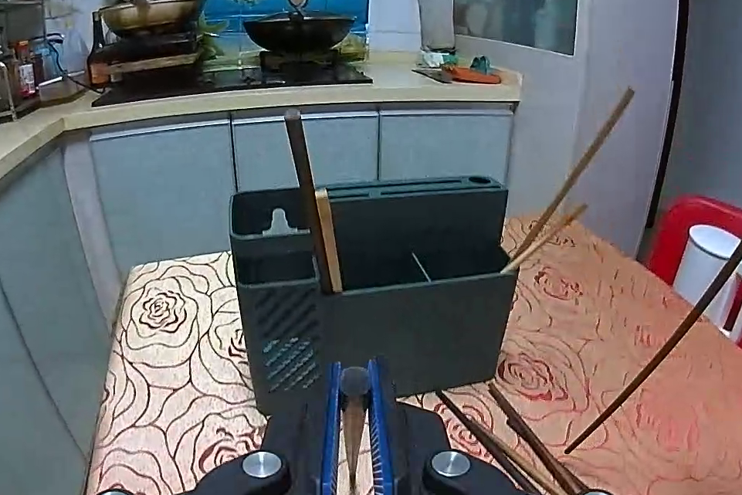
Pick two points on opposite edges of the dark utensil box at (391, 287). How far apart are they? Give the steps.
Physical span ≈ 20.3 cm
Opposite edges: (239, 304), (515, 274)
Span in pixels = sqrt((515 - 239)^2 + (304 - 274)^2) = 278 px
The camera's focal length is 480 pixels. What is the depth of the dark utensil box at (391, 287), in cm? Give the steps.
Distance from the camera = focal length * physical span / span in pixels = 480 * 20.3 / 278 = 35.1 cm
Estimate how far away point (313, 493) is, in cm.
6.9
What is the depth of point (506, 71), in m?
1.222
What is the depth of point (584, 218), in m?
1.086
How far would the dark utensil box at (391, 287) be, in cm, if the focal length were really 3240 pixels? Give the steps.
Distance from the camera = focal length * physical span / span in pixels = 3240 * 20.3 / 278 = 236.6 cm
